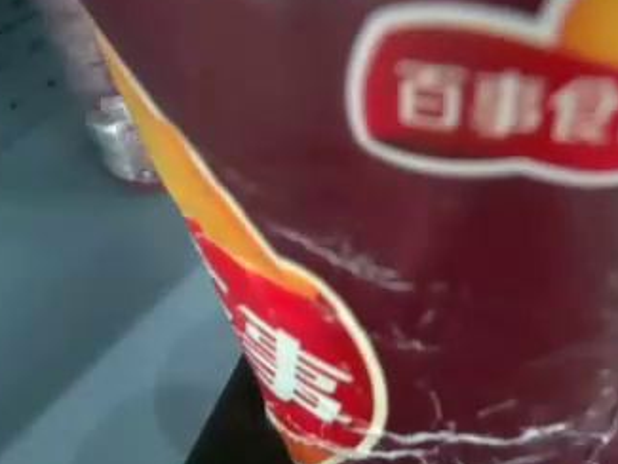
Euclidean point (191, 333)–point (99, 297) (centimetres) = 4.5
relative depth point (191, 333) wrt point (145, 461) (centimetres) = 3.7
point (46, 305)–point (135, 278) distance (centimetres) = 3.8
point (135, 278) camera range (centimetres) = 29.5
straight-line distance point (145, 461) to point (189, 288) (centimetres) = 8.0
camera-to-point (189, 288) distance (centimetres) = 29.3
